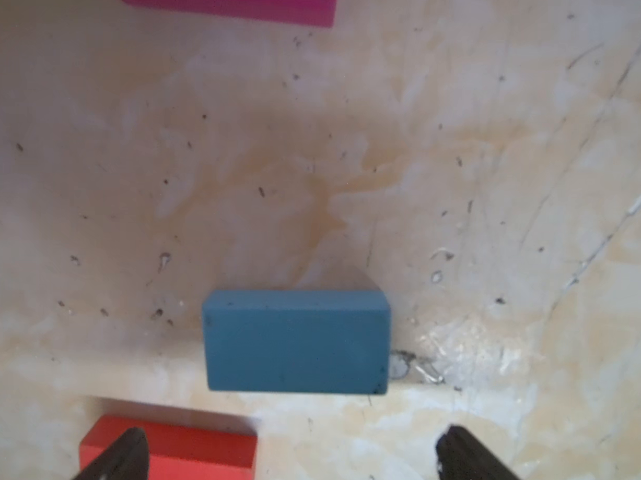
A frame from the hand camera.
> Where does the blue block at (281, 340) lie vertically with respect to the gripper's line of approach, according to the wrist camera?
up: 0.016 m
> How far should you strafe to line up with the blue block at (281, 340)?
left: 0.003 m
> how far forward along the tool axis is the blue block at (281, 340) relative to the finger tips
0.022 m
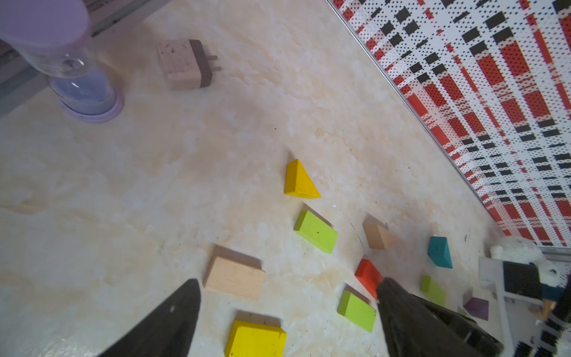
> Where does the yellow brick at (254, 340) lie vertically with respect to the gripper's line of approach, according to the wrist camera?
down: 0.148 m
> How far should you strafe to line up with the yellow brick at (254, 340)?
left: 0.035 m
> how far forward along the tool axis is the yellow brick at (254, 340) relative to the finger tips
0.052 m
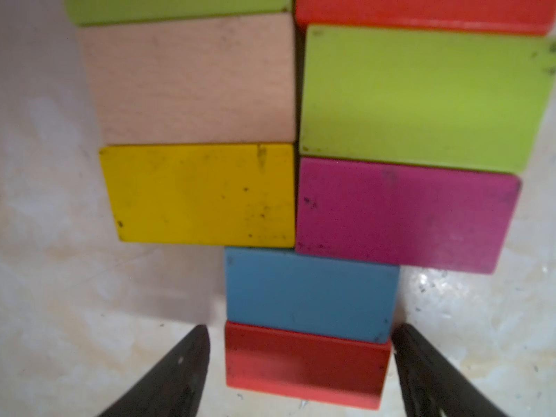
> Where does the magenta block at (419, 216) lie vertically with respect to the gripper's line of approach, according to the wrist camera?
up: 0.055 m
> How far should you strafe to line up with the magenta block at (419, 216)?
right: 0.034 m
